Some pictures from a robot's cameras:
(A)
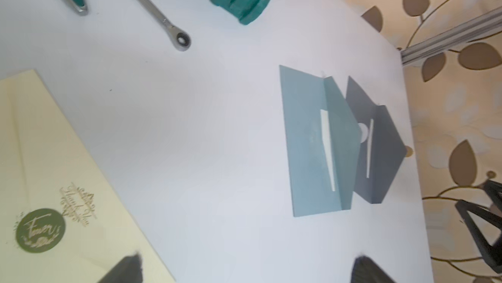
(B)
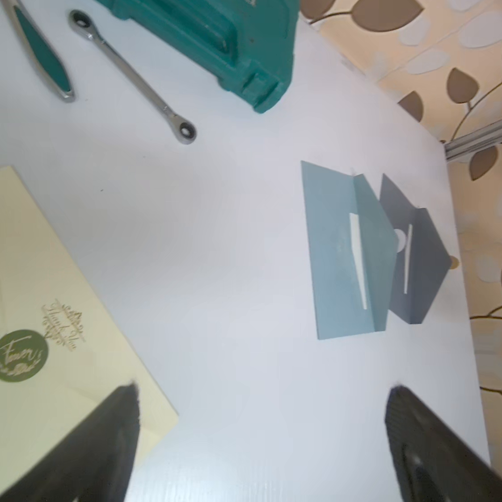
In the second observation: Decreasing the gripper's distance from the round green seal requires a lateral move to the left.
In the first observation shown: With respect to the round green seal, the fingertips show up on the right side of the frame.
